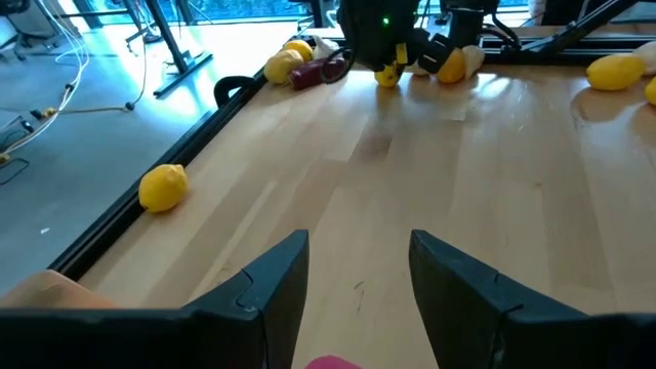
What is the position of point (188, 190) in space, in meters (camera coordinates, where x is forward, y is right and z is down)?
(0.462, -0.199, 0.003)

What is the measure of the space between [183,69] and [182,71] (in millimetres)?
20

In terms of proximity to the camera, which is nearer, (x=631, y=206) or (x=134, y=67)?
(x=631, y=206)

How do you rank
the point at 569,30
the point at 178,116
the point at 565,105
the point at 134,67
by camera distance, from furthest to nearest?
the point at 134,67 > the point at 178,116 > the point at 569,30 > the point at 565,105

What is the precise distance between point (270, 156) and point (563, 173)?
378mm

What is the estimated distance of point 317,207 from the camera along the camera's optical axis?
0.41m

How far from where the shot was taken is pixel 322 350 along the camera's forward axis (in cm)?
28.5

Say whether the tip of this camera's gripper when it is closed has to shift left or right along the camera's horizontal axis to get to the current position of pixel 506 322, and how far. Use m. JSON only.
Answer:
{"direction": "right", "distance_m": 0.020}

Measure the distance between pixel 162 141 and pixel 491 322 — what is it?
2.38m

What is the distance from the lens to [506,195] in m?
0.38

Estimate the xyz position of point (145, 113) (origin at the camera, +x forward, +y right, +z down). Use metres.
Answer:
(2.442, -1.376, -0.552)

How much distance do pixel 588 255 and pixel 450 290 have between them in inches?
12.66

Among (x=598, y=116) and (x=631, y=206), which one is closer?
(x=631, y=206)

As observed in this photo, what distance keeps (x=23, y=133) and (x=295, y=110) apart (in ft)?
9.54

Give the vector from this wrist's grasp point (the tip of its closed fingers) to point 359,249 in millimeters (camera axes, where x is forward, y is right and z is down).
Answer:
(244, 20, 47)

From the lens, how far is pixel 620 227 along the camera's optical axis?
12.86 inches

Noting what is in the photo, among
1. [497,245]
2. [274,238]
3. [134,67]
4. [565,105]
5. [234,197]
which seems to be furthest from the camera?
[134,67]

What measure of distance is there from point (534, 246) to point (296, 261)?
1.058ft

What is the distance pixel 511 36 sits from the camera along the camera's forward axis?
0.57 metres

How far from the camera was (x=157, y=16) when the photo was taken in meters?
2.49

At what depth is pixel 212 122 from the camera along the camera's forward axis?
55.5 cm

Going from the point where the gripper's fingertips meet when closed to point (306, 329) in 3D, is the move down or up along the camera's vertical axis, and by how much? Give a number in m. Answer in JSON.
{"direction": "down", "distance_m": 0.109}

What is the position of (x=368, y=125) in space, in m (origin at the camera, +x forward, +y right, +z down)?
(0.512, 0.058, -0.096)

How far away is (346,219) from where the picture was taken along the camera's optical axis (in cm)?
38.5

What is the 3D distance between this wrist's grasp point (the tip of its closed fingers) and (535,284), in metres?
0.27

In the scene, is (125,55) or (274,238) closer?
(274,238)

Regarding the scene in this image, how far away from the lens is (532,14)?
30.80 inches
